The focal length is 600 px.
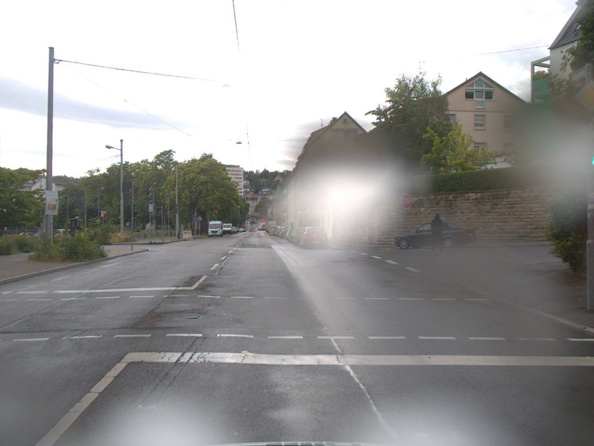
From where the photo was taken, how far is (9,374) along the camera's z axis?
6.35 m

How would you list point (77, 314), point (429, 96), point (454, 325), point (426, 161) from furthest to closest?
point (429, 96)
point (426, 161)
point (77, 314)
point (454, 325)

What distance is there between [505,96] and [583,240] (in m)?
55.6

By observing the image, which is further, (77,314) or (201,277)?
(201,277)

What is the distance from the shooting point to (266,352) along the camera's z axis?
7368 millimetres

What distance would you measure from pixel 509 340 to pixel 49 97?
1128 inches

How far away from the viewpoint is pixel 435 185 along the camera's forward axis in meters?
37.8

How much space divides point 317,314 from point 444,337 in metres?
2.55

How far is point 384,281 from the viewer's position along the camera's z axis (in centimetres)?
1654

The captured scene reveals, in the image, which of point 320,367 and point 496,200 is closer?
point 320,367

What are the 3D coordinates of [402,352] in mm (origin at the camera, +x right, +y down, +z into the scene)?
(1285, 1505, 7352)

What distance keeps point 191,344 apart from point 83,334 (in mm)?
1829

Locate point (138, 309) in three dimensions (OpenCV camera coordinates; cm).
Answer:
(-284, 147, 1069)

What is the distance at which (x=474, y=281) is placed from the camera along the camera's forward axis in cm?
1532

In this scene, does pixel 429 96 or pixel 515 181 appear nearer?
pixel 515 181

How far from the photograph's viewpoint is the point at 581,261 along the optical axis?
14432mm

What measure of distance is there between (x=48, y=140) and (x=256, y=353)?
27187mm

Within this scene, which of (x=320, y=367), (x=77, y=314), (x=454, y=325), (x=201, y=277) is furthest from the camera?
(x=201, y=277)

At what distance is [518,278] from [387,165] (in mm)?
25686

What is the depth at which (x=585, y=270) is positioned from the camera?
14695 millimetres

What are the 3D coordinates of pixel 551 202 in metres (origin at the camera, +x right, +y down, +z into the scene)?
(6.37, -0.50, 15.16)

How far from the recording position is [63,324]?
9.25 metres

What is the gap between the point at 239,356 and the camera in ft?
22.9
